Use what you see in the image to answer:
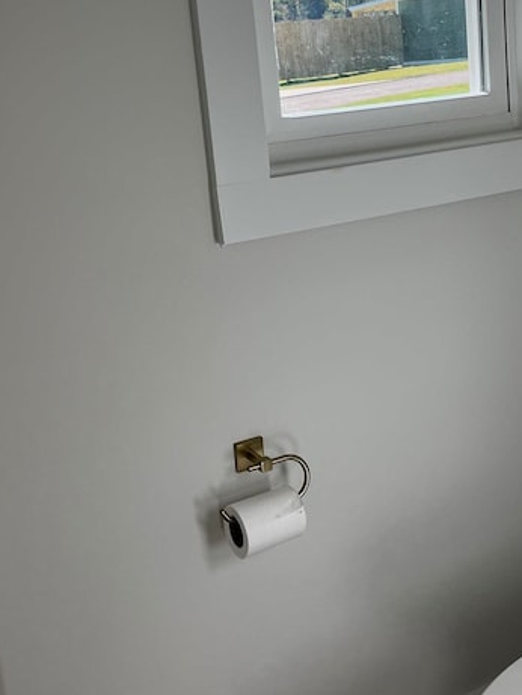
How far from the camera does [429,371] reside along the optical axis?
1627 mm

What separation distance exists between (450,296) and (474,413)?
0.78 ft

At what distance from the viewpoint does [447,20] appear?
1.60 metres

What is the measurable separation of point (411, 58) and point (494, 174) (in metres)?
0.26

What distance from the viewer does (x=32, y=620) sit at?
1.38 metres

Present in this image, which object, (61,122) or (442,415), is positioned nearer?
(61,122)

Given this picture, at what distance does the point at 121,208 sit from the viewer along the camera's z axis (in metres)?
1.31

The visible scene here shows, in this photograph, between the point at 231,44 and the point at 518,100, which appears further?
the point at 518,100

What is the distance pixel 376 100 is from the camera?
1.56 metres

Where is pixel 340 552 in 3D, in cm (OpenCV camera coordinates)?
(14, 35, 161)

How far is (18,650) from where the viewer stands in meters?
1.38

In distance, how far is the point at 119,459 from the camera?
1396mm

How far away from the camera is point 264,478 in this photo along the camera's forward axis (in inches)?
59.7

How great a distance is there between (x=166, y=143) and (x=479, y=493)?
90 centimetres

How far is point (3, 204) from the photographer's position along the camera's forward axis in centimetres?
124

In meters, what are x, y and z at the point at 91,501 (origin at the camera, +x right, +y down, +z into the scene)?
(-0.25, 0.22, 1.39)

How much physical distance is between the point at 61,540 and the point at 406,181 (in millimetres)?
774

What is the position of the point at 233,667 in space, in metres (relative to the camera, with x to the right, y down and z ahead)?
(-0.04, 0.52, 1.56)

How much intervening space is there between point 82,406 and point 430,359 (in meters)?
0.63

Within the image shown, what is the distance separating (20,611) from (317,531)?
0.49 metres
